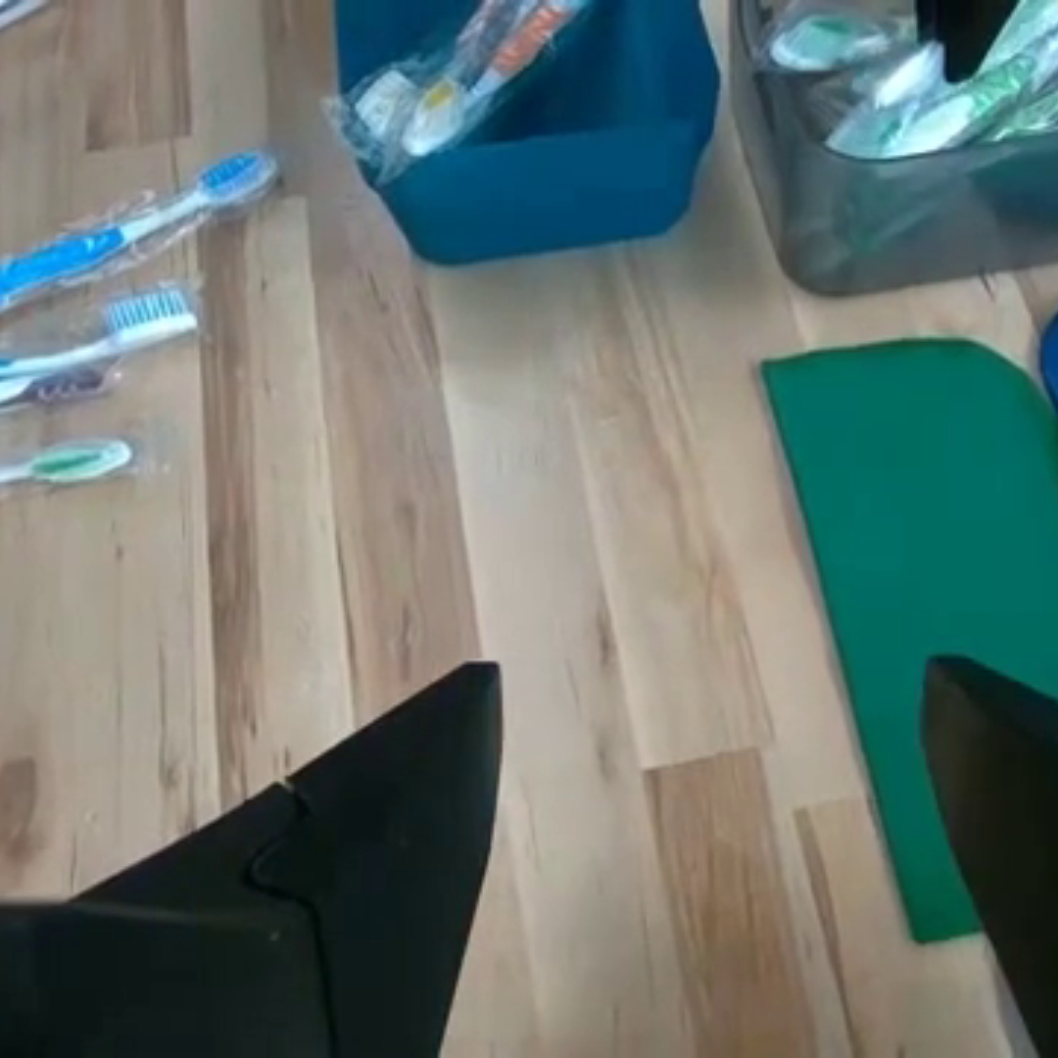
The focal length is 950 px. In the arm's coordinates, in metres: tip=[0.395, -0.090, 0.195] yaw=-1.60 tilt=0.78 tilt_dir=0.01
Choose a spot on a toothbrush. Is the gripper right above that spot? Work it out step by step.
Toothbrush: at (63, 265)
Where the gripper would land: (696, 856)
Error right in the picture ≈ -0.237 m
Error up in the picture ≈ 0.210 m
Picture right, in the arm's axes = (cos(yaw), sin(yaw)) = (cos(-1.60), sin(-1.60)) = (-0.029, -1.000)
Picture up, in the arm's axes = (-sin(yaw), cos(yaw)) = (1.000, -0.029)
Move = error right × picture right + error up × picture up = -0.237 × (-0.029, -1.000) + 0.210 × (1.000, -0.029) = (0.217, 0.231) m
Goal = tip + move = (0.395, -0.090) + (0.217, 0.231) = (0.612, 0.141) m
Distance to move = √(0.217² + 0.231²) = 0.317 m
Lined up (within 0.02 m)? 0.317 ≥ 0.02, so no
